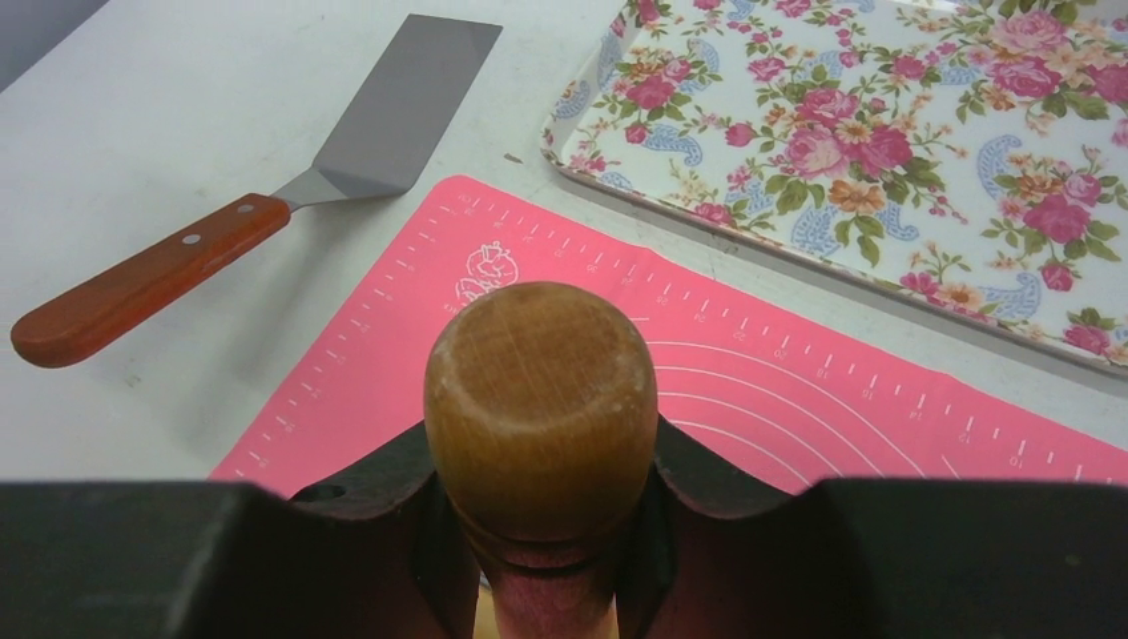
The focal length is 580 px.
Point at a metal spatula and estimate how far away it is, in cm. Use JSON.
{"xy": [382, 143], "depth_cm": 34.1}
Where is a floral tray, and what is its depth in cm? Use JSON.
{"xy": [890, 136], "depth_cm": 28.7}
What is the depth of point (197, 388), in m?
0.289
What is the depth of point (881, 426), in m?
0.233
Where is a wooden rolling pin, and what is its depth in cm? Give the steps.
Position in the image: (542, 393)
Edges: (434, 460), (651, 460)
Span in the image = 651 - 434 = 217 px
Actual span ≈ 3.0 cm
Distance from the camera = focal length * actual span / span in the image = 580 * 3.0 / 217 = 8.0 cm
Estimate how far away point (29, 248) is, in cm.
34.9
